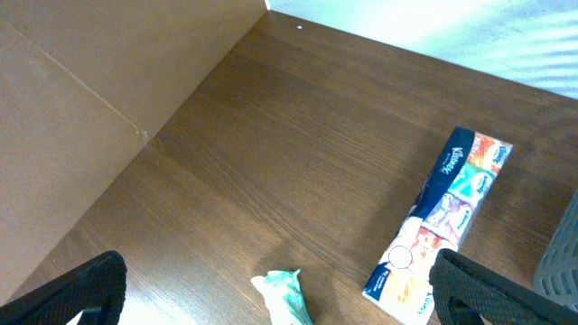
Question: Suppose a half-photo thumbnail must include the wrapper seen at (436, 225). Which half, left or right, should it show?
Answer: Right

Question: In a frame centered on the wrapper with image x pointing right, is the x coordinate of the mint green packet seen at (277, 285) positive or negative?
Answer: Negative

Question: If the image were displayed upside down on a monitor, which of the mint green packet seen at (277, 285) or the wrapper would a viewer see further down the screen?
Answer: The wrapper

